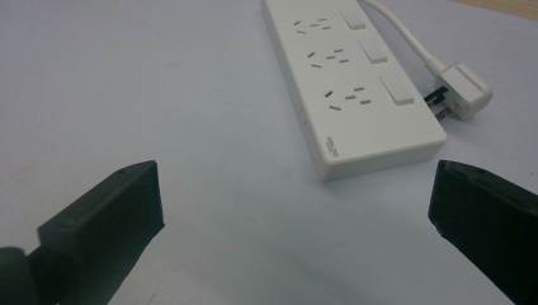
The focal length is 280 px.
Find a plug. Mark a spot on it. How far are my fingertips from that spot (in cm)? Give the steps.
Where the fingertips would meet: pixel (290, 168), depth ~ 11.2 cm
Plug: pixel (467, 98), depth ~ 19.1 cm
Forward = object depth - fingertip depth = 19.1 - 11.2 = 7.9 cm
Right of the fingertips ~ 13.0 cm
Down from the fingertips ~ -4.4 cm
Straight-line distance = sqrt(forward**2 + right**2 + down**2) = sqrt(7.9**2 + 13.0**2 + (-4.4)**2) = 15.8 cm
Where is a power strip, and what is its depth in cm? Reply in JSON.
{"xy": [372, 130], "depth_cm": 18.4}
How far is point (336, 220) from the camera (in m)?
0.178
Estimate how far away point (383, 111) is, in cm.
19.2
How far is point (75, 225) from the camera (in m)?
0.057
